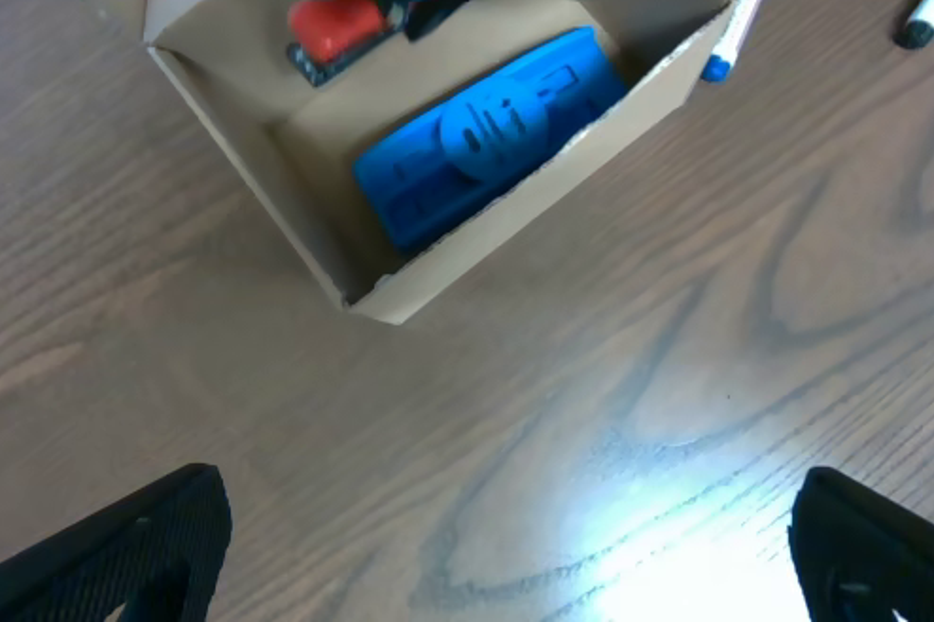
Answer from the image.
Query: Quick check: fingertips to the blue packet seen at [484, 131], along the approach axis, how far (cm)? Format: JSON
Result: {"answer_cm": 23.2}
